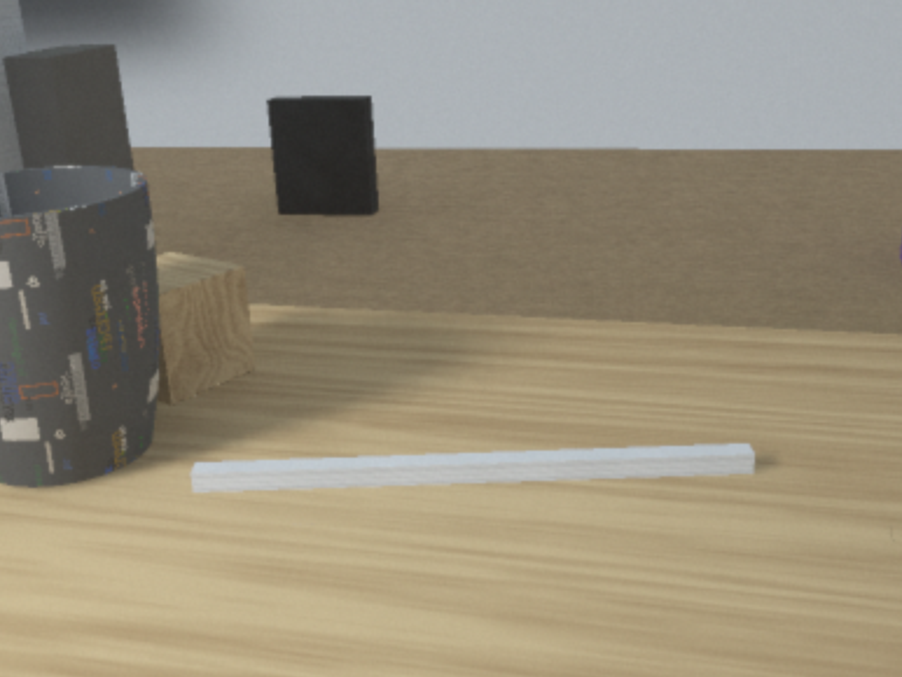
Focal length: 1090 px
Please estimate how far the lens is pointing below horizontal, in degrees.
20°
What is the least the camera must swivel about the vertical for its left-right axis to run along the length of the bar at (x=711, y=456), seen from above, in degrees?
0°
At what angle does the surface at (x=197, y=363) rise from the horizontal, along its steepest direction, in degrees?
90°
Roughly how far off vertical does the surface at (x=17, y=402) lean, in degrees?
9°
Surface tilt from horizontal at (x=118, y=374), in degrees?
81°
